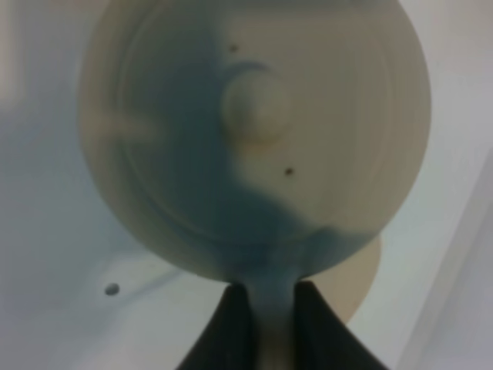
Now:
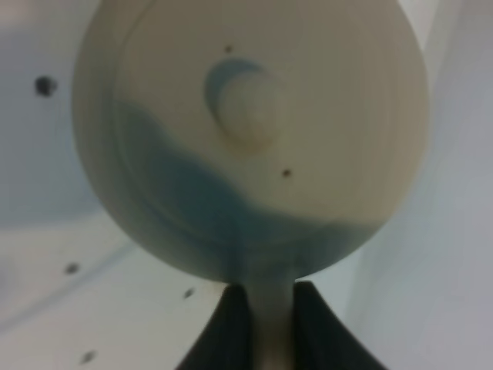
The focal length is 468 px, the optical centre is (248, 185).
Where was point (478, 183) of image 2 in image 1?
out of view
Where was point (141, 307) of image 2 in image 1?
[178, 343]
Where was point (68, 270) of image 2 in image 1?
[109, 293]
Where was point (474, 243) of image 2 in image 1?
out of view
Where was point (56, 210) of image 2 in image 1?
[106, 226]
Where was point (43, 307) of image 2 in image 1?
[79, 329]
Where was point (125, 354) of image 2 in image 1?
out of view
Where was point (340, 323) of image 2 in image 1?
on the gripper
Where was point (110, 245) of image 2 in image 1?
[155, 272]
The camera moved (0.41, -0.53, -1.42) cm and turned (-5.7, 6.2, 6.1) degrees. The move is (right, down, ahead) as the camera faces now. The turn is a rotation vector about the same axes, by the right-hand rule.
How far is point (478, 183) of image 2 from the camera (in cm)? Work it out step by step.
In image 1: out of view, so can't triangulate
Depth by eye ≈ 44.2 cm
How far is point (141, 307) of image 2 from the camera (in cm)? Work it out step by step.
In image 1: (178, 343)
Lens distortion: small
Without the rotation = (178, 343) rotated by (5.7, -6.2, -6.1) degrees = (143, 304)
Parallax in y = 304 - 307 = -3 px, too small to triangulate
Depth by eye ≈ 27.3 cm
